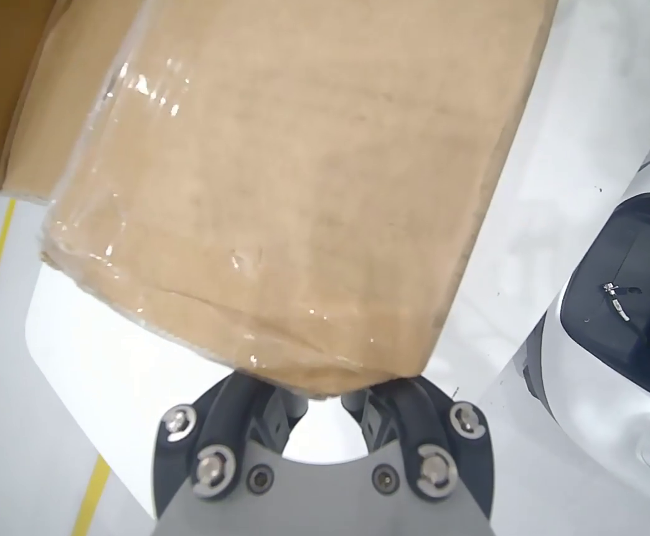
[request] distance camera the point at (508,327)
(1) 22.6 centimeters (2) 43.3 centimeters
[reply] (1) 22.6 centimeters
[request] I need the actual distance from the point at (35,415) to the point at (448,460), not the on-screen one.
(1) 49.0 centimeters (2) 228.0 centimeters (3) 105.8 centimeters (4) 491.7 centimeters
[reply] (2) 228.0 centimeters
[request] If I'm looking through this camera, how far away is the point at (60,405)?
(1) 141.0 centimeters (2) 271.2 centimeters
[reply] (1) 141.0 centimeters
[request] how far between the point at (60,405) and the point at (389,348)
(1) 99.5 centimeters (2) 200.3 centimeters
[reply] (2) 200.3 centimeters
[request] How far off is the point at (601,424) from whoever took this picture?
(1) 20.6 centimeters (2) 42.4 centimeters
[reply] (2) 42.4 centimeters
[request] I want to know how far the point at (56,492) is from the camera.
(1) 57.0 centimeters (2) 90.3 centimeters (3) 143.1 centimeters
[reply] (3) 143.1 centimeters
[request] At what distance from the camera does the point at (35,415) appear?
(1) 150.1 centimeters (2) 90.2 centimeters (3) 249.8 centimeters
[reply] (1) 150.1 centimeters
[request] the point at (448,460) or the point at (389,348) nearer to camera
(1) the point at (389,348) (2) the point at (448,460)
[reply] (2) the point at (448,460)
